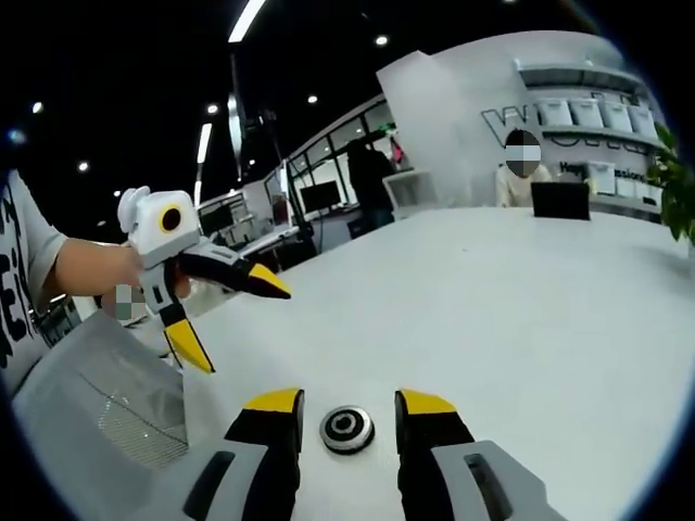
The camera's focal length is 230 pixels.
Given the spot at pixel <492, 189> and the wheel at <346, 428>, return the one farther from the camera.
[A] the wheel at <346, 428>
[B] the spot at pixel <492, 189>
B
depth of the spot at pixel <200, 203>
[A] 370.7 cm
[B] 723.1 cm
A
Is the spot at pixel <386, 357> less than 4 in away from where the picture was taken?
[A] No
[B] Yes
A
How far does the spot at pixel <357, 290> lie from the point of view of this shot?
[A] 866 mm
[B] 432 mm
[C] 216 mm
B
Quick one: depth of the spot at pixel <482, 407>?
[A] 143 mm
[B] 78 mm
A
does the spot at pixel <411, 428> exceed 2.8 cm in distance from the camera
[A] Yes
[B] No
A
